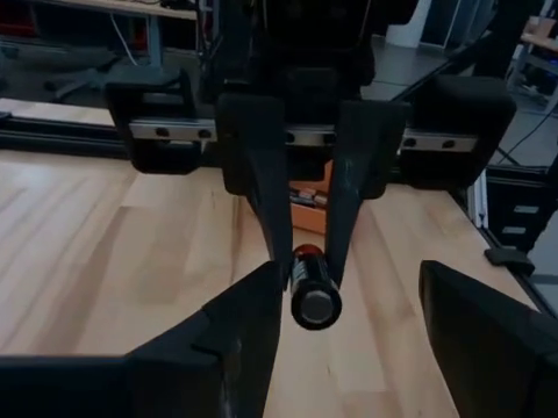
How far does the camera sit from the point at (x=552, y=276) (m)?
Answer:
Roughly 1.640 m from the viewpoint.
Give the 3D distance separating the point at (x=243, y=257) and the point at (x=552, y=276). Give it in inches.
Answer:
Close to 71.8 in.
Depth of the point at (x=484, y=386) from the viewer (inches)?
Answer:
2.7 in, roughly.
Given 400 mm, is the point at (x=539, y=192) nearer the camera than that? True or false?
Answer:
false
